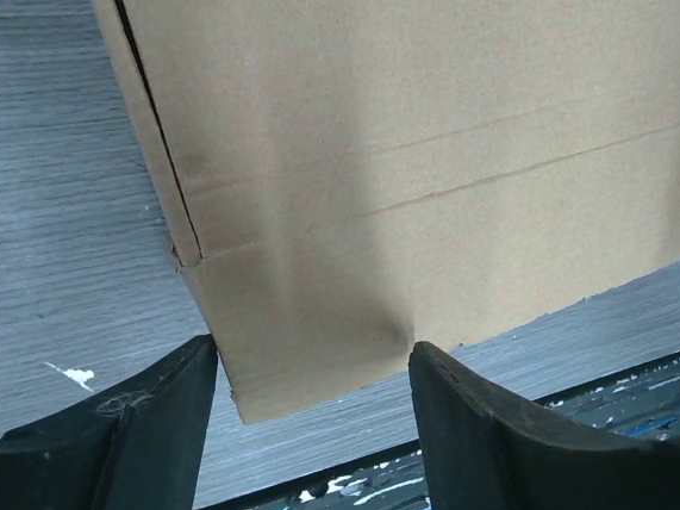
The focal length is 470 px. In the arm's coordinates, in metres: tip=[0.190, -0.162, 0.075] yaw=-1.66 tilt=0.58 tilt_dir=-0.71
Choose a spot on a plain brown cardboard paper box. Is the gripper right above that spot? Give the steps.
Plain brown cardboard paper box: pixel (382, 175)
Spot straight below the gripper: (309, 341)
Offset right in the image ≈ 0.017 m
Offset up in the image ≈ 0.053 m
Image right, in the arm's axes = (cos(yaw), sin(yaw)) = (cos(-1.66), sin(-1.66)) = (-0.089, -0.996)
Image up, in the arm's axes = (-sin(yaw), cos(yaw)) = (0.996, -0.089)
Move = offset right × image right + offset up × image up = 0.017 × (-0.089, -0.996) + 0.053 × (0.996, -0.089) = (0.051, -0.022) m
New position = tip + move = (0.190, -0.162) + (0.051, -0.022) = (0.241, -0.184) m
Length of the move = √(0.051² + (-0.022)²) = 0.056 m
Lined up (within 0.02 m)? 0.056 ≥ 0.02, so no
